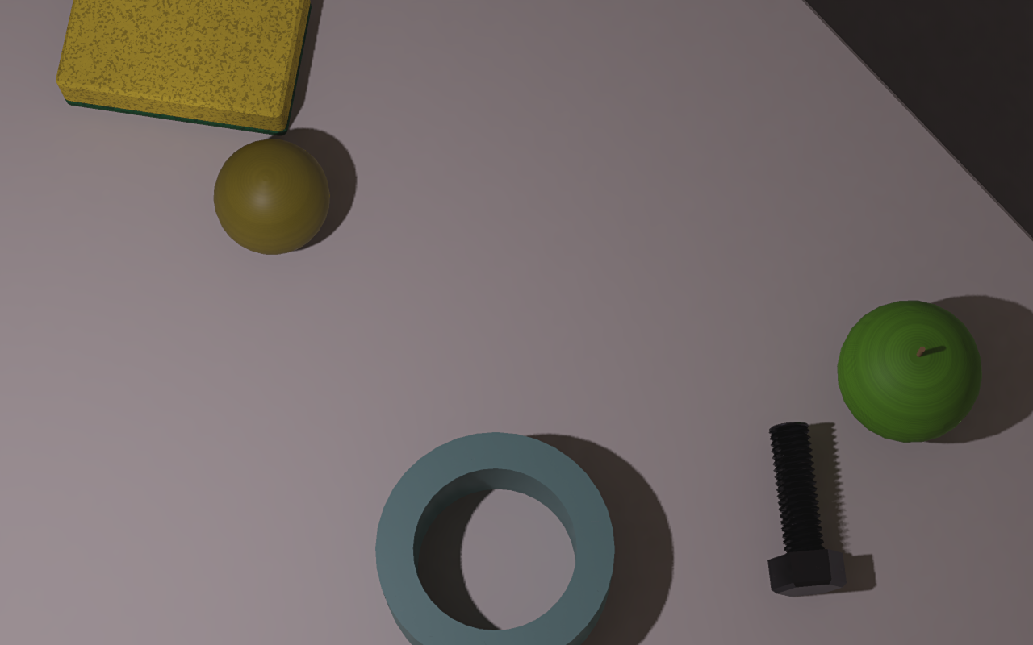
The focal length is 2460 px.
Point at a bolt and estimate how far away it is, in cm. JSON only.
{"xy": [800, 520], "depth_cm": 116.4}
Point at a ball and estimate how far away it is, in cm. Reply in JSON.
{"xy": [271, 197], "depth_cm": 117.7}
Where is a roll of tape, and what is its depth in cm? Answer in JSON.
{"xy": [487, 472], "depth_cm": 115.4}
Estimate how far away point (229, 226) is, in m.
1.19
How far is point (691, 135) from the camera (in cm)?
124.2
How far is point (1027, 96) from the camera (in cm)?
192.7
